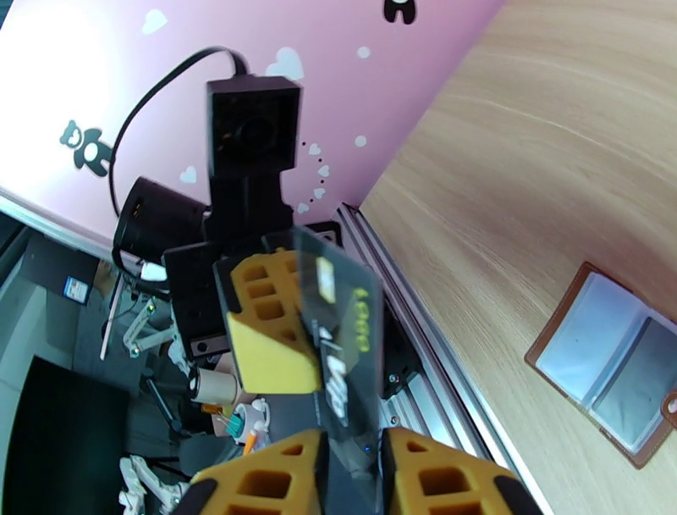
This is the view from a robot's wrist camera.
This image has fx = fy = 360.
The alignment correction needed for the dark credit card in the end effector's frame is 0.5 centimeters to the left and 3.9 centimeters up.
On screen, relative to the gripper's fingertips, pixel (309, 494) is lower.
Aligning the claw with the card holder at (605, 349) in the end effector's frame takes 19.6 centimeters to the right and 7.4 centimeters down.
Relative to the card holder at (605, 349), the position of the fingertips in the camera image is lower.
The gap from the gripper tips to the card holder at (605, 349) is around 23.5 centimeters.
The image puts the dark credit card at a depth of 8.6 centimeters.
